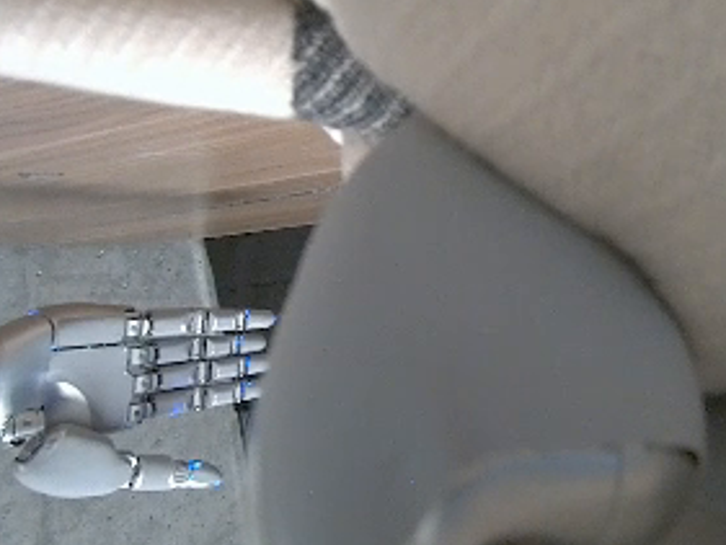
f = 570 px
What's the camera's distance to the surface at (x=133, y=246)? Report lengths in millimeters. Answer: 1210
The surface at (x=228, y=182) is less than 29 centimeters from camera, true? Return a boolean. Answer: false
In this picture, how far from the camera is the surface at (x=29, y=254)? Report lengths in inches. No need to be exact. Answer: 43
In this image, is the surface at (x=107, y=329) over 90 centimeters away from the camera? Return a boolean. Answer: false
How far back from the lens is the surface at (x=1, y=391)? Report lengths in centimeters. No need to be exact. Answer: 47
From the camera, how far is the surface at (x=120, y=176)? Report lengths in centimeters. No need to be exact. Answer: 52
